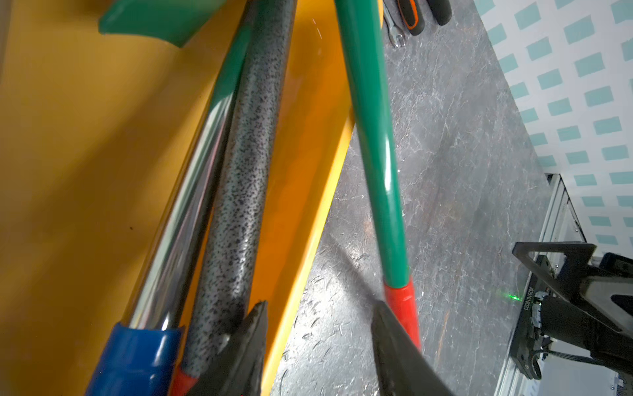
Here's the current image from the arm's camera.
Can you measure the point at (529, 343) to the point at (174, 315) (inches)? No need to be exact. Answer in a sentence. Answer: In the real scene, the point at (529, 343) and the point at (174, 315) are separated by 21 in, point to point.
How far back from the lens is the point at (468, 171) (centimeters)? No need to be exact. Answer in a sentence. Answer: From the viewpoint of this photo, the point at (468, 171) is 34 cm away.
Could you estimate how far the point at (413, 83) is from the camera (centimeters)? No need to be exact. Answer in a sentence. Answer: Measured from the camera, the point at (413, 83) is 29 cm away.
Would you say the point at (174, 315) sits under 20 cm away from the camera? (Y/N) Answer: Y
